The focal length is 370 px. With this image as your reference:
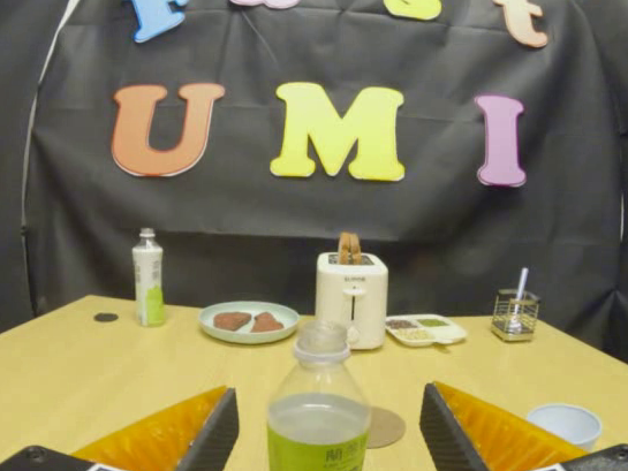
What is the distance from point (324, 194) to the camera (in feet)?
2.948

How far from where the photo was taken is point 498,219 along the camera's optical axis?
0.910m

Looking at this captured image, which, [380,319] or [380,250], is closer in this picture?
[380,319]

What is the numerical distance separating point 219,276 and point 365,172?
0.466 m

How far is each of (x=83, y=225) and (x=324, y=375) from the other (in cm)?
92.4

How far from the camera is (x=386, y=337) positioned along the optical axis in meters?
0.683

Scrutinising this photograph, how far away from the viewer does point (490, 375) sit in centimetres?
48.6

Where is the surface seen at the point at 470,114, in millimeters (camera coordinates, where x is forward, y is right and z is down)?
(902, 423, -384)

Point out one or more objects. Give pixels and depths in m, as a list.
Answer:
- plate (248,324): 0.719 m
- white toaster (352,297): 0.607 m
- wooden table (50,377): 0.380 m
- small white cup (566,423): 0.229 m
- juice bottle (317,438): 0.161 m
- round brown coaster (385,427): 0.364 m

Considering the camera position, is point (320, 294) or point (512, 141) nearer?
point (320, 294)

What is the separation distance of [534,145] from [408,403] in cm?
89.4

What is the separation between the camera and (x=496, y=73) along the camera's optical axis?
2.970ft

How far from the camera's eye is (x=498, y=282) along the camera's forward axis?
908mm

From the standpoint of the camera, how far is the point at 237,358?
1.827ft

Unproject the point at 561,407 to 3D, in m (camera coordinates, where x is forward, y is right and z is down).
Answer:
(0.245, 0.224, 0.179)

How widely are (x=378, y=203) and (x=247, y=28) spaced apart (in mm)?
675

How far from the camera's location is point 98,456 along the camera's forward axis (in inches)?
2.97
